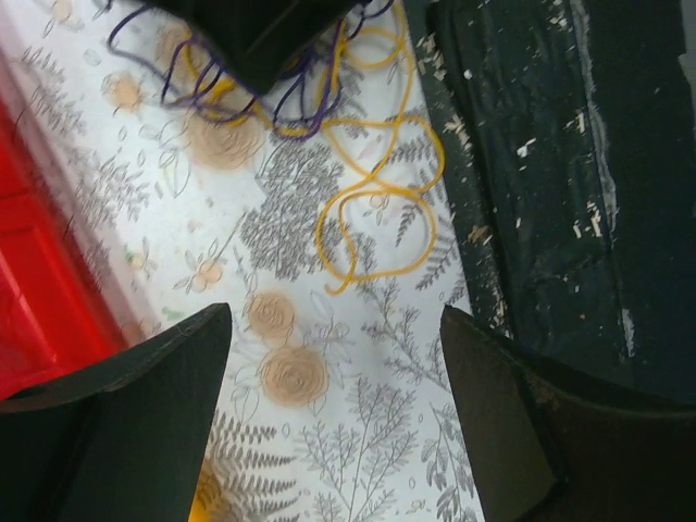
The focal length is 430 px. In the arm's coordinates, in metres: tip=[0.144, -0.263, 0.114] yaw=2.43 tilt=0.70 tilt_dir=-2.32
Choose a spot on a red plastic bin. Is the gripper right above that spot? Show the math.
Red plastic bin: pixel (59, 328)
Spot straight below the gripper: (331, 266)
Gap right in the image ≈ -0.132 m
Gap up in the image ≈ -0.023 m
Image right, in the arm's axes = (cos(yaw), sin(yaw)) = (cos(2.43), sin(2.43)) = (-0.757, 0.653)
Image up, in the arm's axes = (-sin(yaw), cos(yaw)) = (-0.653, -0.757)
Move = gap right × image right + gap up × image up = -0.132 × (-0.757, 0.653) + (-0.023) × (-0.653, -0.757) = (0.115, -0.069) m
Goal = tip + move = (0.144, -0.263) + (0.115, -0.069) = (0.259, -0.332) m
Distance to move = √(0.115² + (-0.069)²) = 0.134 m
Lined up (within 0.02 m)? 0.134 ≥ 0.02, so no
